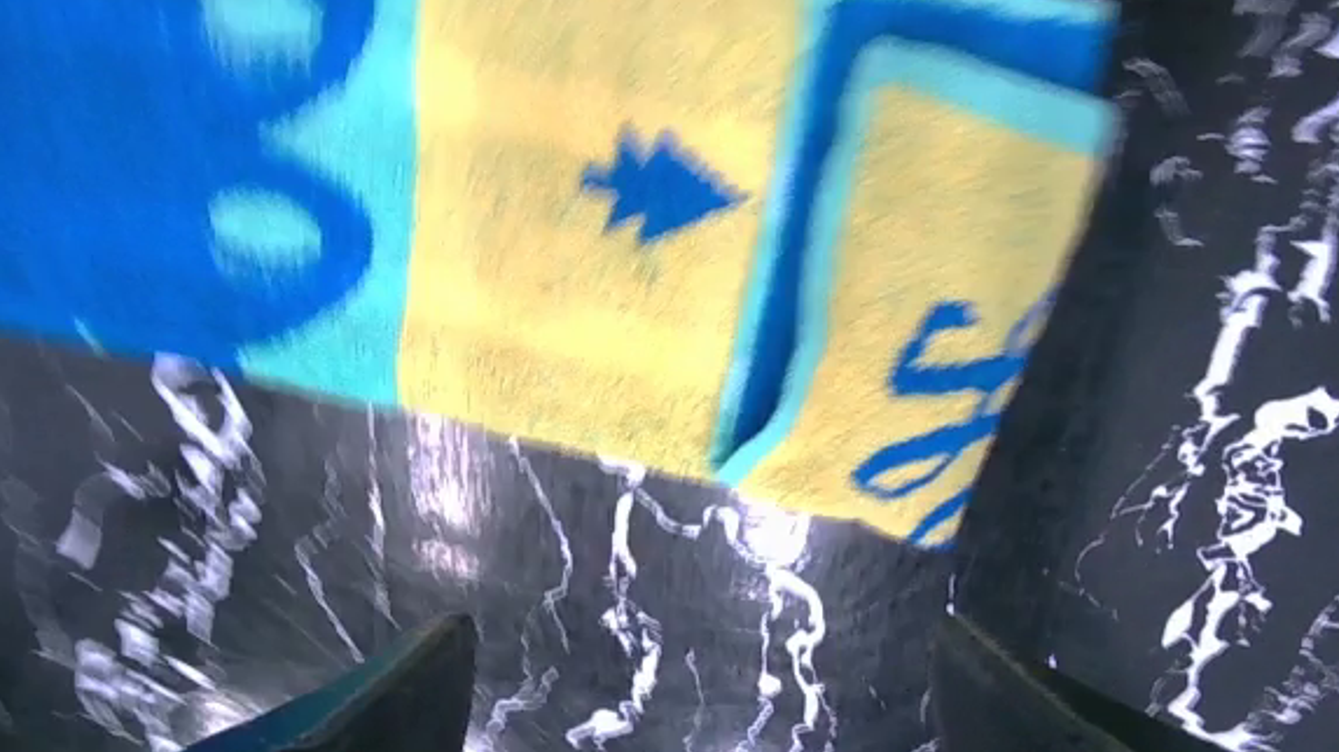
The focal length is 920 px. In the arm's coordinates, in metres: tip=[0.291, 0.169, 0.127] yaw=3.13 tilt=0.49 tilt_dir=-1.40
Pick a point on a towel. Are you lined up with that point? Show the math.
Towel: at (704, 213)
Going straight down, the gripper lands at: (739, 451)
Error right in the image ≈ -0.010 m
Error up in the image ≈ 0.059 m
Image right, in the arm's axes = (cos(yaw), sin(yaw)) = (cos(3.13), sin(3.13)) = (-1.000, 0.012)
Image up, in the arm's axes = (-sin(yaw), cos(yaw)) = (-0.012, -1.000)
Move = error right · image right + error up · image up = -0.010 · (-1.000, 0.012) + 0.059 · (-0.012, -1.000) = (0.009, -0.059) m
New position = tip + move = (0.291, 0.169) + (0.009, -0.059) = (0.300, 0.110) m
Distance to move = √(0.009² + (-0.059)²) = 0.060 m
Lined up (within 0.02 m)? 0.060 ≥ 0.02, so no
